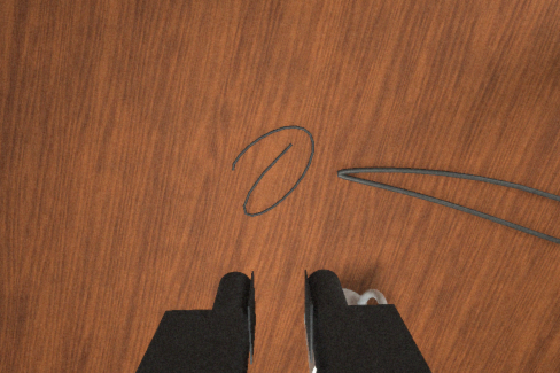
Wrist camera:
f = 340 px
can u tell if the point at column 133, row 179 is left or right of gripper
left
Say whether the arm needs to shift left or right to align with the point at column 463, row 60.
right
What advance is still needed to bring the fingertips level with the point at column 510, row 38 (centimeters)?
29.2 cm
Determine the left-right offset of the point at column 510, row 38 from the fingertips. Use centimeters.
26.6 cm right
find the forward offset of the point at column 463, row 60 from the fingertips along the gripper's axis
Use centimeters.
29.3 cm
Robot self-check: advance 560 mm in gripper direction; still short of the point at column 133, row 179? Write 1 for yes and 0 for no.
0
